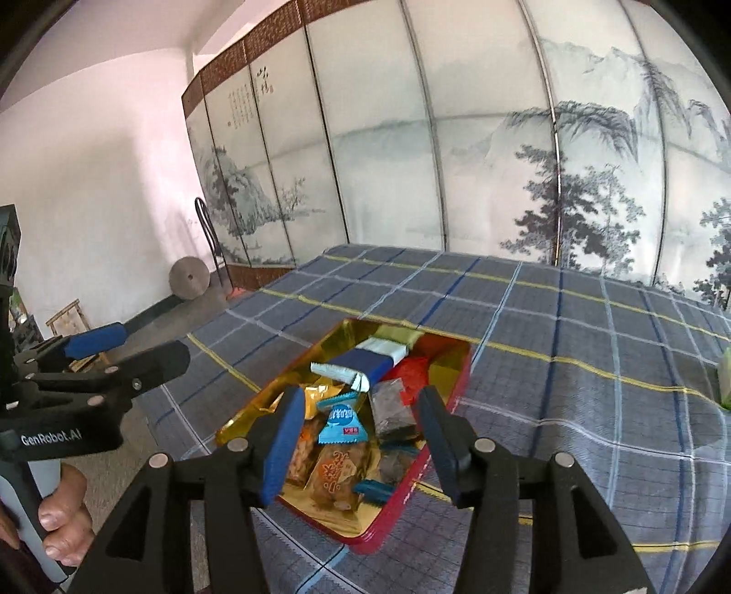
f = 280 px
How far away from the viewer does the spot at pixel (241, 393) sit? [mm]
The depth is 349 mm.
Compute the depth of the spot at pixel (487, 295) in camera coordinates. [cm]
Estimated at 47 cm.
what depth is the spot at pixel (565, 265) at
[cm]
I'd say 85 cm.
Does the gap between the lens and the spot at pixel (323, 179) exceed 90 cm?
yes
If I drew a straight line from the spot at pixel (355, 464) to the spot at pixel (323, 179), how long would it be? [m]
Around 1.35 m, point to point.
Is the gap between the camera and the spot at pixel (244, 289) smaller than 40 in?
no
